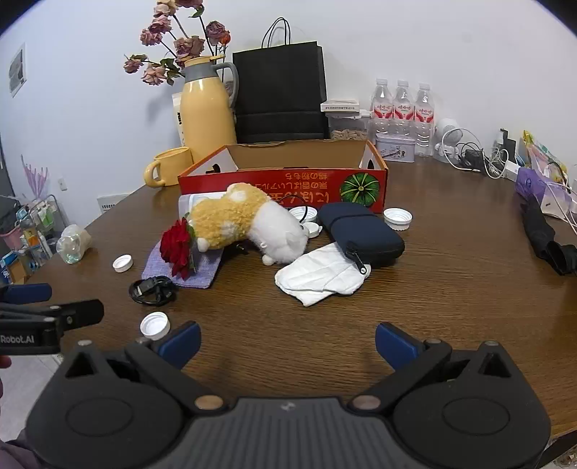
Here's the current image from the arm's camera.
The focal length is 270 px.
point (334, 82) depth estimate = 25.8 inches
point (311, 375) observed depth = 7.4 inches
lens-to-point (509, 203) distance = 16.2 inches
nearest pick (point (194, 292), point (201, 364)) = point (201, 364)
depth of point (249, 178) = 14.9 inches
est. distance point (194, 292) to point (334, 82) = 28.2 inches
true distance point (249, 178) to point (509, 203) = 20.5 inches
